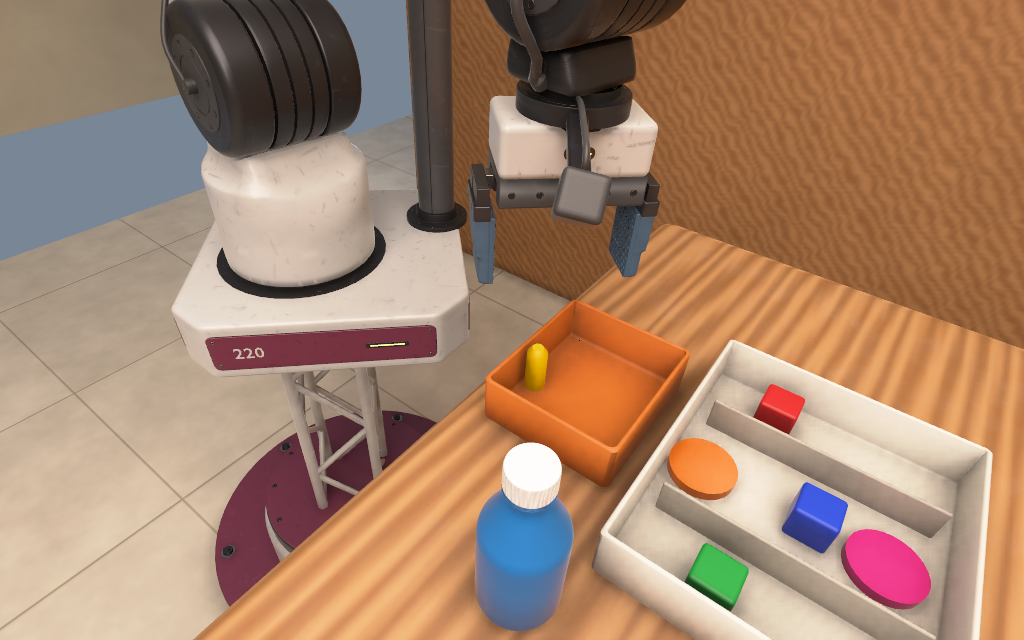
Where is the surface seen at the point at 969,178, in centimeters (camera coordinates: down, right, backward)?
(-27.0, 87.2, -108.4)

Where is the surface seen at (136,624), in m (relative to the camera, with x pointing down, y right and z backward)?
(0.555, -0.684, -1.036)

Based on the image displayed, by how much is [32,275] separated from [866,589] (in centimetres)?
231.7

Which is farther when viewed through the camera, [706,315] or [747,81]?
[747,81]

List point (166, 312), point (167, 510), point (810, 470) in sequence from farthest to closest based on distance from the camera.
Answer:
point (166, 312)
point (167, 510)
point (810, 470)

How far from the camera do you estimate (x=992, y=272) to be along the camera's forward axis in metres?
1.14

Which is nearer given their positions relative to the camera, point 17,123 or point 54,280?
point 54,280

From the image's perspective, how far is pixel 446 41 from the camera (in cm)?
68.3

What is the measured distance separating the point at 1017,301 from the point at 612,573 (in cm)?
123.3

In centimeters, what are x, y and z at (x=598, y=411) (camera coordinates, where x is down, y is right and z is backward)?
(7.8, 7.4, -48.6)

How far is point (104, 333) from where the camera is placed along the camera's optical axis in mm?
1633

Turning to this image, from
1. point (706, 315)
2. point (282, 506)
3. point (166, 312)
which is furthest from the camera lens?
point (166, 312)

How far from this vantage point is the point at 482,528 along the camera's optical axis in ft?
1.03

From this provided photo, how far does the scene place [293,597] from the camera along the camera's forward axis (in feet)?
1.17

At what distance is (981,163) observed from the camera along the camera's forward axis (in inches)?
41.84

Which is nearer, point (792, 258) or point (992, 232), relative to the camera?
point (992, 232)

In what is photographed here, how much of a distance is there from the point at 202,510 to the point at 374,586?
1.06 metres

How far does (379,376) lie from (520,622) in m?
1.27

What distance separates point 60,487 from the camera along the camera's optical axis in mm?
1244

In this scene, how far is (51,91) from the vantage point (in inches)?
106.78

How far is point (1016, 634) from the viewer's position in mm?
362

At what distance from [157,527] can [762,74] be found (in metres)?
1.59

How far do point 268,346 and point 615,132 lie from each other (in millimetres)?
494
